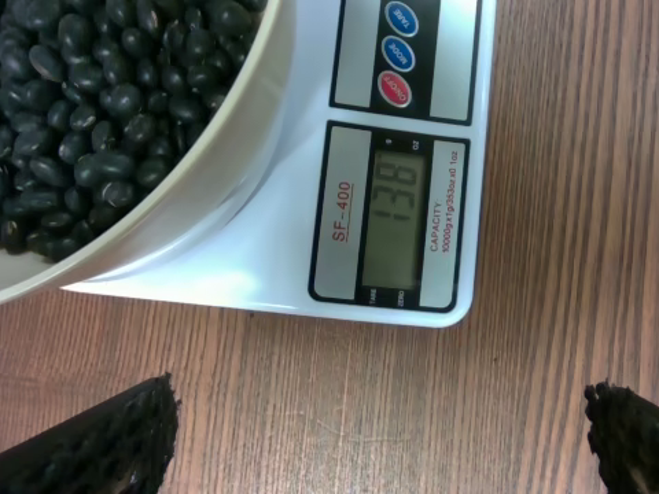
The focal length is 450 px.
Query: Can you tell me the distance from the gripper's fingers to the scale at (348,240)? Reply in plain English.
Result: 8.2 cm away.
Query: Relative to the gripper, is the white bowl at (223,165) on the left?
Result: Yes.
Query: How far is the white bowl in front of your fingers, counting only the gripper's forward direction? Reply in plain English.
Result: 2.8 cm from the fingertips.
